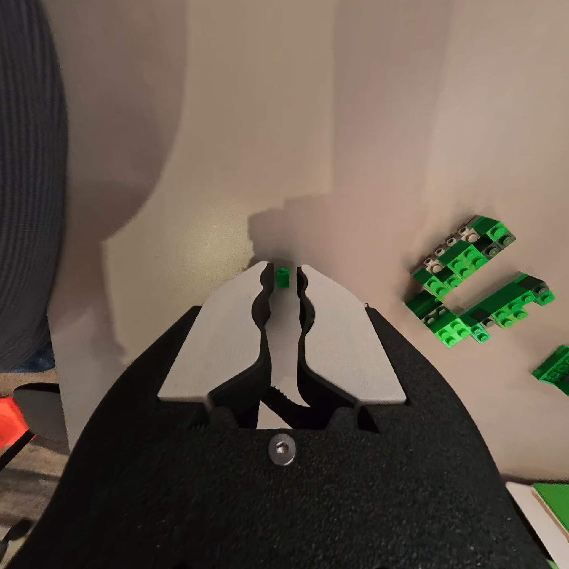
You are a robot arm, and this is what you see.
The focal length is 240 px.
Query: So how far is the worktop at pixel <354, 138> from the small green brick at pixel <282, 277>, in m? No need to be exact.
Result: It's about 0.08 m.
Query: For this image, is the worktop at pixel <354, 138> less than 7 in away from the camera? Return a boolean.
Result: true
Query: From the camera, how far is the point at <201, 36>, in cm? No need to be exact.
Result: Somewhere near 11 cm.
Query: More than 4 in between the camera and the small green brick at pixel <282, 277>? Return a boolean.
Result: true
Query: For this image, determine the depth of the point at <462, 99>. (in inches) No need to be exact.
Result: Depth: 5 in.
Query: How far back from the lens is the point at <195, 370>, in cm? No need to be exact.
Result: 7 cm, roughly.
